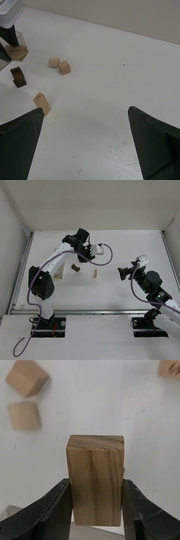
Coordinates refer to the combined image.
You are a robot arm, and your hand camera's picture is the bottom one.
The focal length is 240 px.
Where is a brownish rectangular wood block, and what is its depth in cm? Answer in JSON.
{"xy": [95, 479], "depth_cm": 13.1}
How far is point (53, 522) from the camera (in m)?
0.096
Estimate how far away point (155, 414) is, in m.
0.272
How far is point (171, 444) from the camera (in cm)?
28.3
